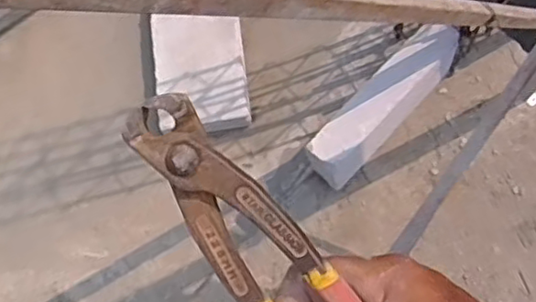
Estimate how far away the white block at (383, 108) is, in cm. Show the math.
Edge pixels: (456, 29), (317, 174)
Physical size ~ 42.1 cm
Apparent size = sqrt((456 - 317)**2 + (174 - 29)**2) = 201 px
Focal length ~ 630 px
Depth = focal length * physical size / apparent size = 630 * 42.1 / 201 = 132.0 cm
